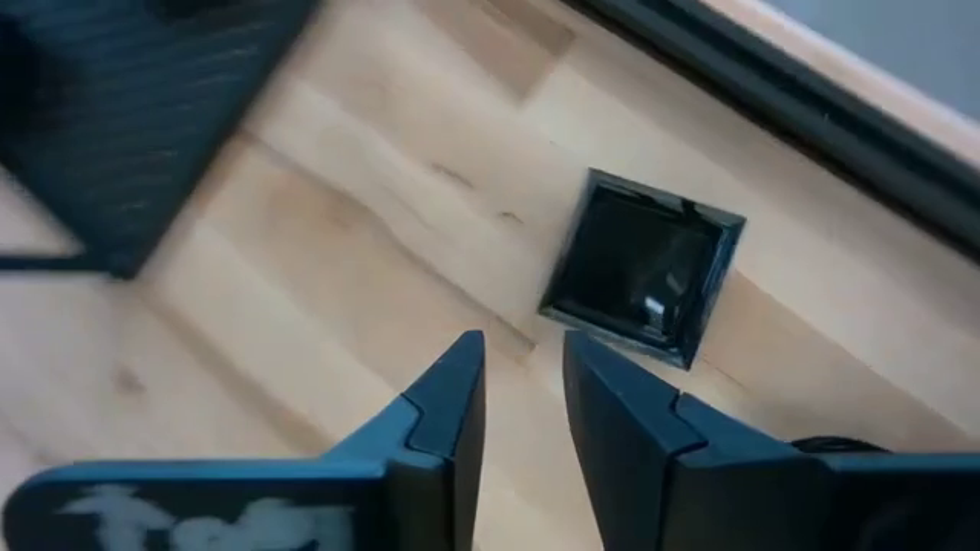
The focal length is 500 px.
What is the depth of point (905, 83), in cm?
19.0
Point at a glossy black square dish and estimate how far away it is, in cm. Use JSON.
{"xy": [634, 285], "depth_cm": 20.3}
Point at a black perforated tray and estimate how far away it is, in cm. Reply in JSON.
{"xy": [155, 78], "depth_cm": 26.1}
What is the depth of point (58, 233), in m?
0.273
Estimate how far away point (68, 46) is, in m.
0.274
